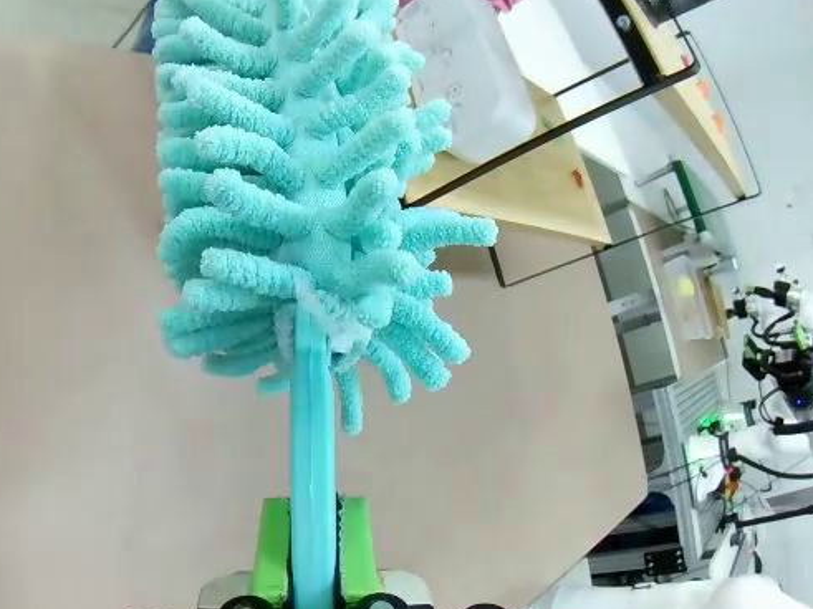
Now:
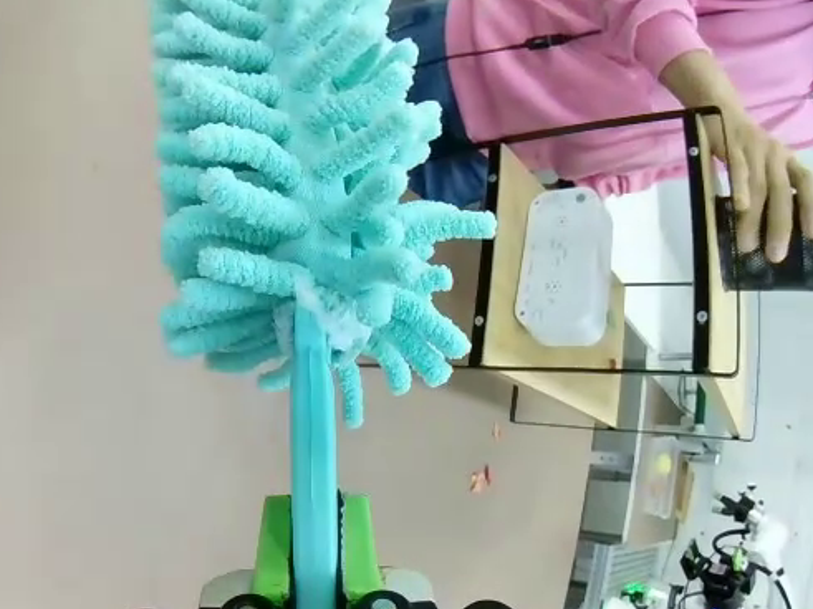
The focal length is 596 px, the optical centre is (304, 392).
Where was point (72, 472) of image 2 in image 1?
out of view
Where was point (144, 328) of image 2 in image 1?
[13, 329]
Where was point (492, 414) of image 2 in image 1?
[478, 285]
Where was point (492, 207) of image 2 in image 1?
hidden
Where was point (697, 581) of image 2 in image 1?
[769, 379]
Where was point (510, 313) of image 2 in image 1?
hidden
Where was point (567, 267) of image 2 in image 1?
[458, 65]
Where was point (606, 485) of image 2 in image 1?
[640, 332]
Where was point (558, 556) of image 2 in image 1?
[616, 412]
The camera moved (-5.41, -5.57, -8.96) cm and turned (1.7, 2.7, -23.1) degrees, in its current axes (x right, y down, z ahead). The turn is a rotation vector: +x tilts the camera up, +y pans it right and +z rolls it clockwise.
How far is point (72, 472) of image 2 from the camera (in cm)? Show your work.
Match in image 1: out of view, so can't triangulate
Estimated depth ~ 39.2 cm
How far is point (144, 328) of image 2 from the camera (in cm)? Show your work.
Match in image 1: (13, 329)
Lens distortion: too large to triangulate
Estimated depth ~ 43.3 cm
